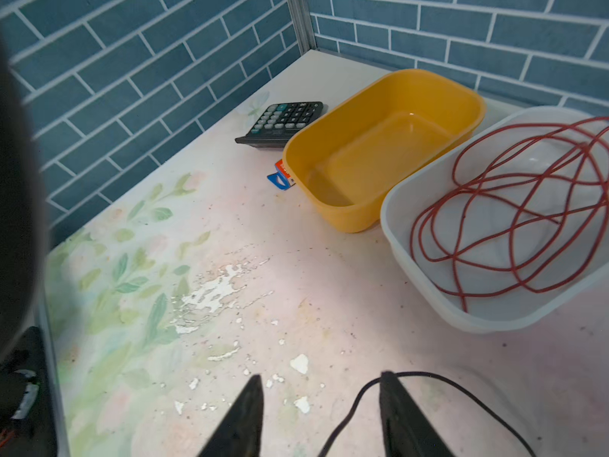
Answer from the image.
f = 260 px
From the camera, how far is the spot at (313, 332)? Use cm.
28.4 centimeters
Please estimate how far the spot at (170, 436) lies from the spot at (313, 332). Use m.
0.181 meters
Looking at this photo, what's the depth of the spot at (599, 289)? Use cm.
22.7 centimeters
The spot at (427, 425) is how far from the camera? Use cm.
6.6 centimeters
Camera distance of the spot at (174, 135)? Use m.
0.604 meters
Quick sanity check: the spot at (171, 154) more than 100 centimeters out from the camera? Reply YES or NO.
NO
